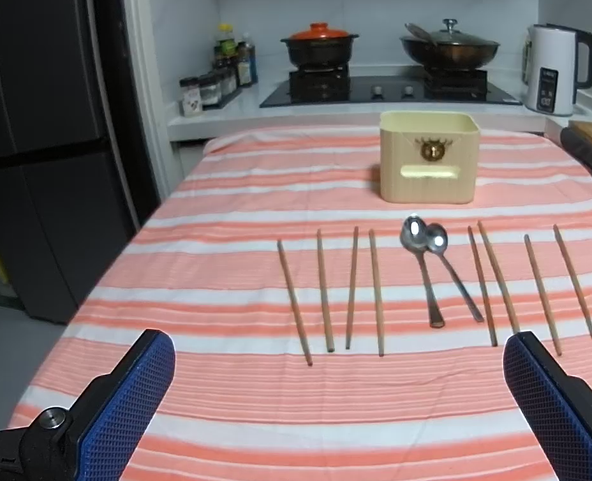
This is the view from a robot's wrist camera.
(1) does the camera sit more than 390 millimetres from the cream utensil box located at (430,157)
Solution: Yes
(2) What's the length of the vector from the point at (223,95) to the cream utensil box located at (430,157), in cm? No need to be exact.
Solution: 82 centimetres
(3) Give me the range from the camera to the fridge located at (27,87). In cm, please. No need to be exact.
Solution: 97 centimetres
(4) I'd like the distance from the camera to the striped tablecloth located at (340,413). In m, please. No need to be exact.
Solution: 0.32 metres
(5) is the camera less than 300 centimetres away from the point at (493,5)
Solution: Yes
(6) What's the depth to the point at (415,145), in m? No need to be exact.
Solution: 0.58 metres
